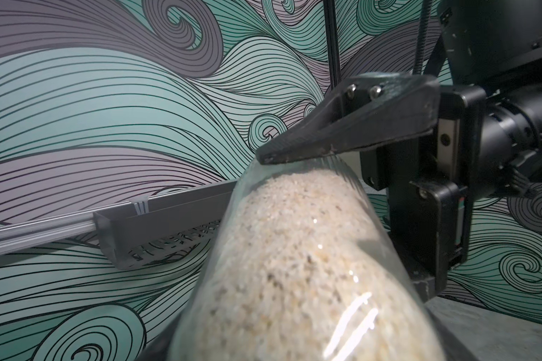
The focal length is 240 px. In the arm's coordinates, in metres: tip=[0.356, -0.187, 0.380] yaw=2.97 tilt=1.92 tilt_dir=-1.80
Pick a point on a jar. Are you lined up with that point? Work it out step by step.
Jar: pixel (296, 275)
Going straight down, the gripper lands at: (301, 314)
Error right in the picture ≈ 0.002 m
Error up in the picture ≈ -0.029 m (measured in the arm's xy plane; from this camera angle, the point appears above the landing spot)
Picture right, in the arm's axes = (cos(yaw), sin(yaw)) = (cos(2.97), sin(2.97)) = (-0.985, 0.171)
Picture up, in the arm's axes = (-sin(yaw), cos(yaw)) = (-0.171, -0.985)
Move = error right × picture right + error up × picture up = 0.002 × (-0.985, 0.171) + (-0.029) × (-0.171, -0.985) = (0.003, 0.029) m
Goal = tip + move = (0.356, -0.187) + (0.003, 0.029) = (0.359, -0.158) m
Distance to move = √(0.003² + 0.029²) = 0.029 m
Lined up (within 0.02 m)? 0.029 ≥ 0.02, so no
